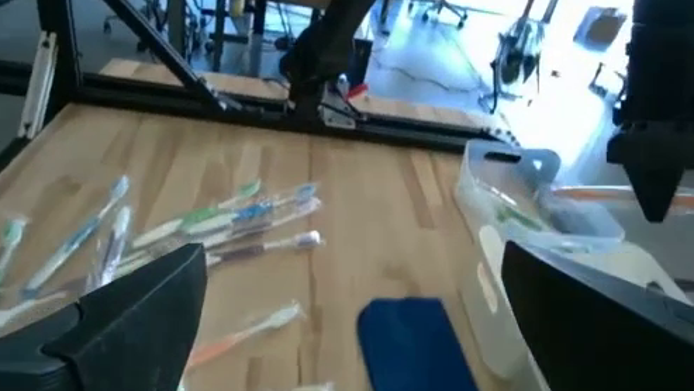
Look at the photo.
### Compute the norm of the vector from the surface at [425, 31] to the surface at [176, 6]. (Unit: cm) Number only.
324.3

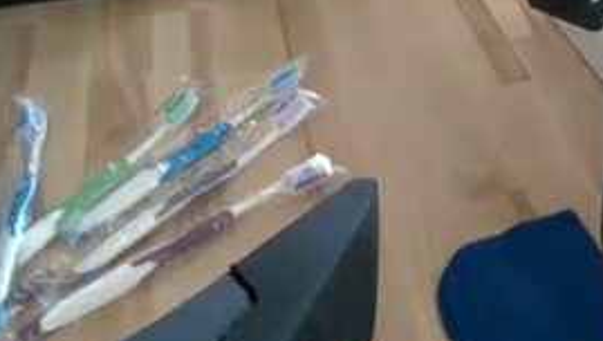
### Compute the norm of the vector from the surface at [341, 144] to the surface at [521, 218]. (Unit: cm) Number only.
12.7

